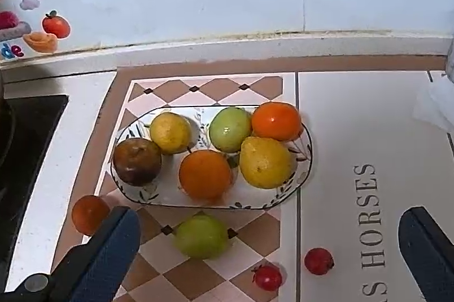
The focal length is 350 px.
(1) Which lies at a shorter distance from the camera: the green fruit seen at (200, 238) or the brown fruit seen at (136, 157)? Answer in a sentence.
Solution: Of the brown fruit seen at (136, 157) and the green fruit seen at (200, 238), the one nearer the lens is the green fruit.
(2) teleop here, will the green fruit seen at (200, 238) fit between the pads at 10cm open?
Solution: Yes
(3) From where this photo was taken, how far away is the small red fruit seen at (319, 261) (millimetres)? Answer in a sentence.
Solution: Looking through the camera, the small red fruit seen at (319, 261) is about 355mm away.
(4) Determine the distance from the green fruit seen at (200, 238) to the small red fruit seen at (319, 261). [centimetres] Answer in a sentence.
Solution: distance from the green fruit seen at (200, 238) to the small red fruit seen at (319, 261) is roughly 13.2cm
